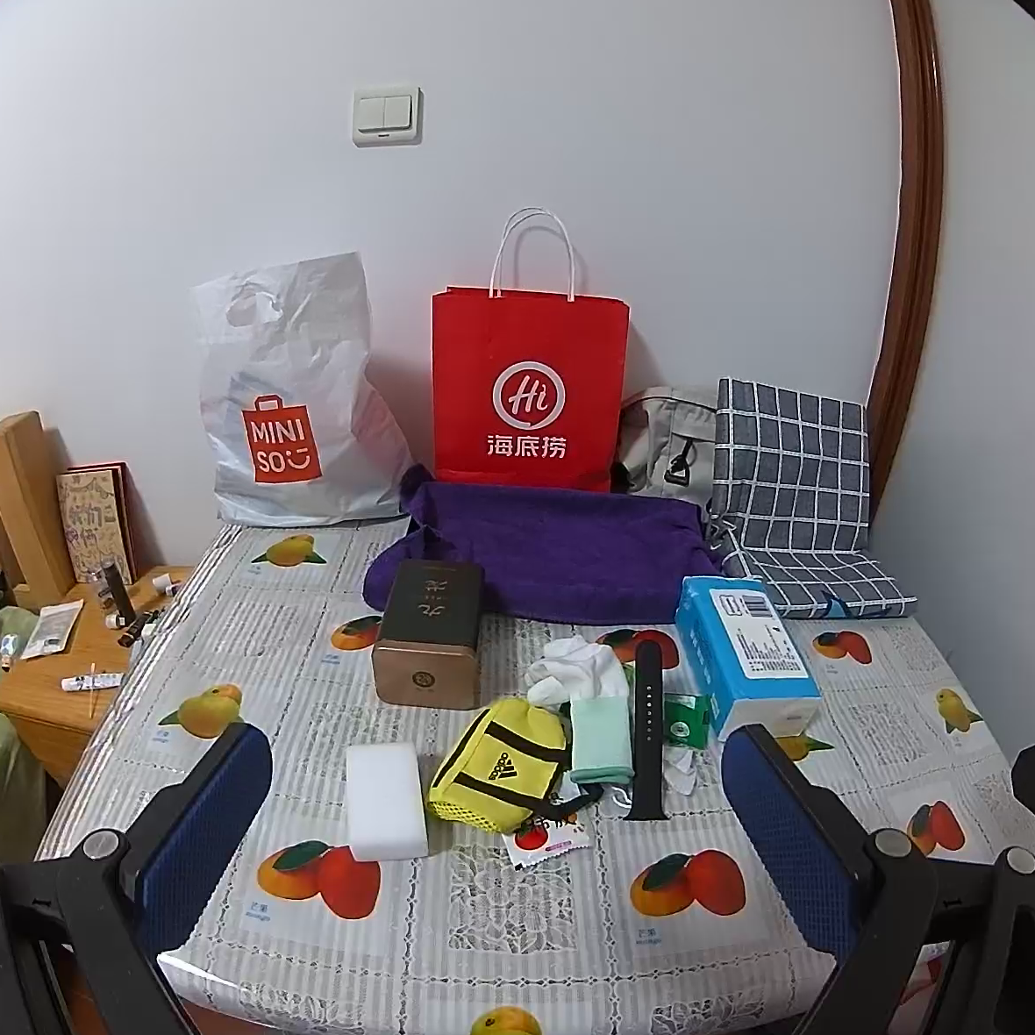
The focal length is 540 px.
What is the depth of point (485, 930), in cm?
27.9
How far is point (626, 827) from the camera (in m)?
0.343
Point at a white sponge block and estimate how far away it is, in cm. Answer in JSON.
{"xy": [382, 774], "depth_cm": 33.7}
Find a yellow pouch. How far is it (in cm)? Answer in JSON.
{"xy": [495, 782], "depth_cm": 34.9}
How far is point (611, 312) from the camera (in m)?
0.556
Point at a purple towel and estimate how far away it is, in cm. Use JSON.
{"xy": [558, 553], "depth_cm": 61.7}
